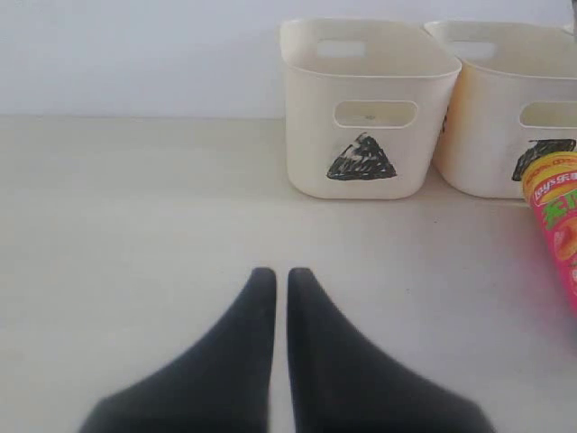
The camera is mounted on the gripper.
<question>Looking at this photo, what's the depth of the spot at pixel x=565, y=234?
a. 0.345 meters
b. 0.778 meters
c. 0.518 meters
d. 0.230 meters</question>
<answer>a</answer>
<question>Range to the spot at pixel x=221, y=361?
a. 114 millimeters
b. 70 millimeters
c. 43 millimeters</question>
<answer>b</answer>
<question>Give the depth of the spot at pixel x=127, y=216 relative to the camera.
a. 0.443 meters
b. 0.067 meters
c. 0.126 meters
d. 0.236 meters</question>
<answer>a</answer>
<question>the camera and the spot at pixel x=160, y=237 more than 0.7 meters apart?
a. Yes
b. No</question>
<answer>b</answer>
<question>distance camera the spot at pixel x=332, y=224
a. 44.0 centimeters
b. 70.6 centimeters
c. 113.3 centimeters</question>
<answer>a</answer>
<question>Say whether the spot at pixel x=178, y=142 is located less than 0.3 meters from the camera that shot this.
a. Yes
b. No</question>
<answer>b</answer>
